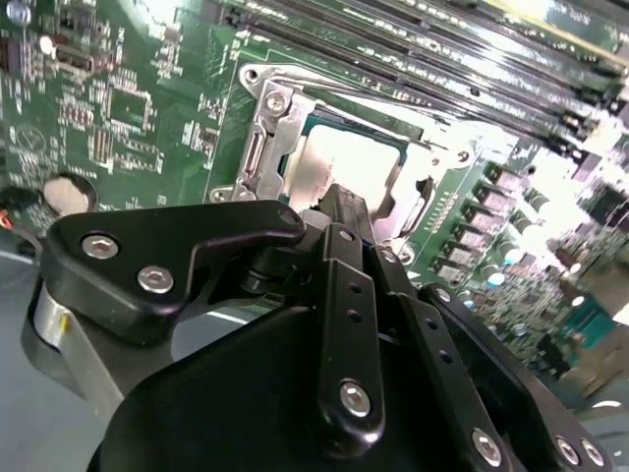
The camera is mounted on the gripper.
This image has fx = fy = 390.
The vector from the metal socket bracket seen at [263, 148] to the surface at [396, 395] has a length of 0.116 meters.
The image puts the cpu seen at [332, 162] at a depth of 0.162 meters.
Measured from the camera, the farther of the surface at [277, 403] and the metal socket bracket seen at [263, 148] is the metal socket bracket seen at [263, 148].
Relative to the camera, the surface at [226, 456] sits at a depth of 0.053 meters.
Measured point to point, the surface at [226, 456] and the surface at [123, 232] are 0.047 meters apart.
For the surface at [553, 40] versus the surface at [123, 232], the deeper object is the surface at [553, 40].
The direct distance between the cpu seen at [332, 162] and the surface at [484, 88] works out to 0.065 meters.
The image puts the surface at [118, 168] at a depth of 0.175 meters.
